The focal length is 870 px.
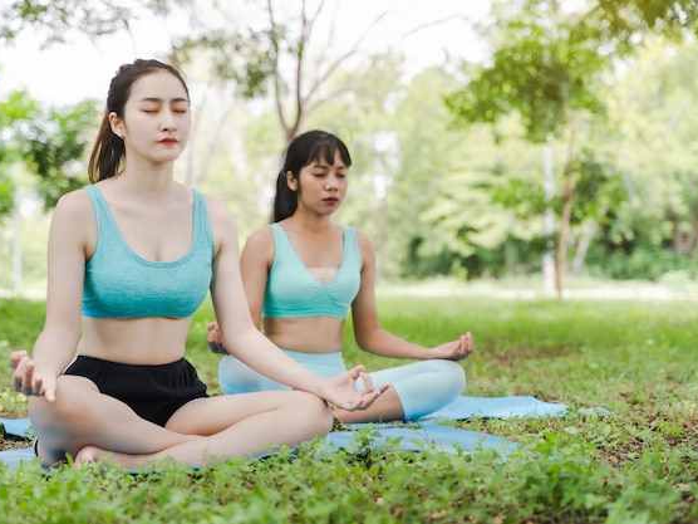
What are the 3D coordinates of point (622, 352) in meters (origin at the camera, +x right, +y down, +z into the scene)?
(2.27, 0.75, 7.28)

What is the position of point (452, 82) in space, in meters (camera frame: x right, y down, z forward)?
(4.05, -7.02, 34.21)

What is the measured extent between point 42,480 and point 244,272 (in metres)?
1.89

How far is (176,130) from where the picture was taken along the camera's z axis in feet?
10.5

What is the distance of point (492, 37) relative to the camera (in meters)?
13.4

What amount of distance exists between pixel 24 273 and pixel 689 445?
180 feet

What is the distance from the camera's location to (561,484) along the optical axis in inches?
97.1

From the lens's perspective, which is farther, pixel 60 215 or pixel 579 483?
pixel 60 215

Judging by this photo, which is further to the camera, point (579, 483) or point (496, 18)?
point (496, 18)

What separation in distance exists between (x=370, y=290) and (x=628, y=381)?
1.95m

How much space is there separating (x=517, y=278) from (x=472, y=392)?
26545 millimetres

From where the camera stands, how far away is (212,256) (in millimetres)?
3428

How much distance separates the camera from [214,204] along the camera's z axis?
3545 mm

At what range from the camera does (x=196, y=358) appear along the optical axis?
7185 mm

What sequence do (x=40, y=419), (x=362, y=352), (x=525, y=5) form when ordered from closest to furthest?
1. (x=40, y=419)
2. (x=362, y=352)
3. (x=525, y=5)

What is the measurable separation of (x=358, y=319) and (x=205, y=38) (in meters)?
6.63

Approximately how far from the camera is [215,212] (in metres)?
3.51

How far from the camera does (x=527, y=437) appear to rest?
3405mm

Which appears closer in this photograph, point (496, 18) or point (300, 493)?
point (300, 493)

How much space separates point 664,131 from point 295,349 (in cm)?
2843

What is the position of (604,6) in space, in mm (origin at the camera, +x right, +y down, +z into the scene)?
(2503, -2497, 8584)

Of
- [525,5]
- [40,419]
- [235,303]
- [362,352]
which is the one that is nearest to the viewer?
[40,419]

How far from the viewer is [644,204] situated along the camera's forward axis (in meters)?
31.6
